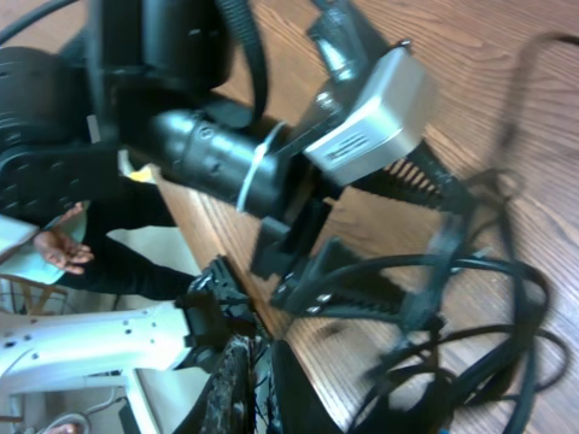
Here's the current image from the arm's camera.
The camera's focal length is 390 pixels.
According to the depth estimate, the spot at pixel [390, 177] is 25.3 centimetres from the camera.
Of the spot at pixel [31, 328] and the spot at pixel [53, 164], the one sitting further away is the spot at pixel [31, 328].
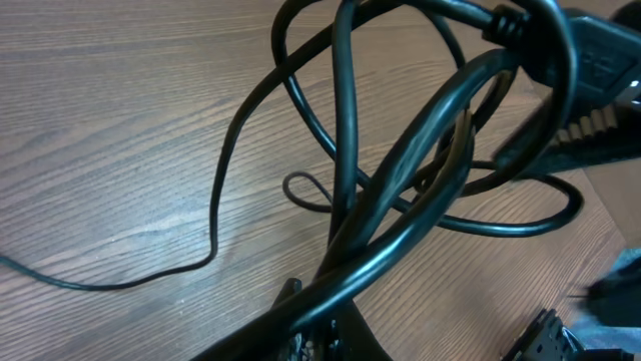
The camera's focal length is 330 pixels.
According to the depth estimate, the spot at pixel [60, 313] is 27.3 centimetres from the camera.
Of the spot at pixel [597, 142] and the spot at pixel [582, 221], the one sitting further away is the spot at pixel [582, 221].
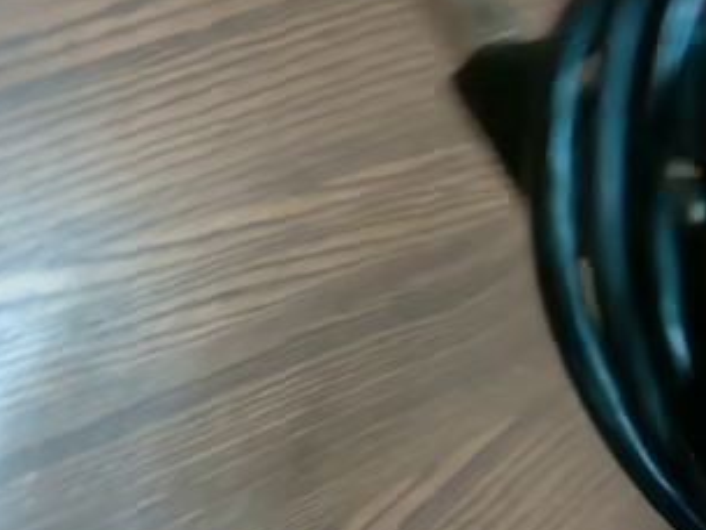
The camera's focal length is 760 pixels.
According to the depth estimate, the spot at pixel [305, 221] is 40.5 centimetres from the camera.
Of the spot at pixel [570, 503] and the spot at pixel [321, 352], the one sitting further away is the spot at pixel [570, 503].
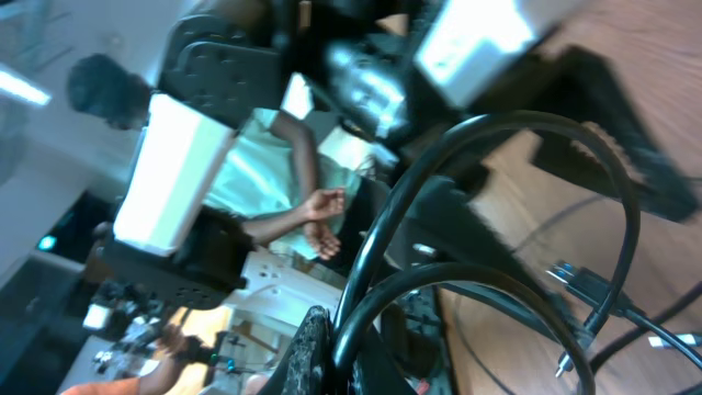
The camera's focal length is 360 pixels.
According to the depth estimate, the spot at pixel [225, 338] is 133.2 centimetres from the camera.
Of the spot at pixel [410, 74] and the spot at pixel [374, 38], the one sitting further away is the spot at pixel [374, 38].
